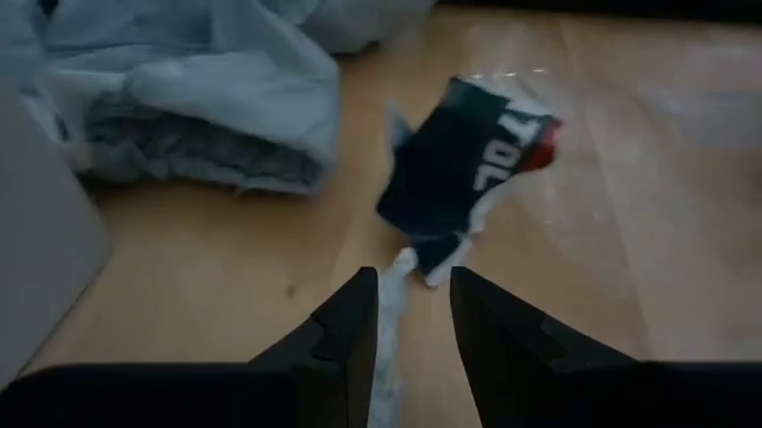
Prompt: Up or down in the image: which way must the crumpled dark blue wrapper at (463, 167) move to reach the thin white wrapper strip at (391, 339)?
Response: down

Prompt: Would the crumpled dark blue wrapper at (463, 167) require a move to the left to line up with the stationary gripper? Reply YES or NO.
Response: YES

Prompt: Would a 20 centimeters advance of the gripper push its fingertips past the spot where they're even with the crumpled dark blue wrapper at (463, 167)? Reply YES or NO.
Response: YES

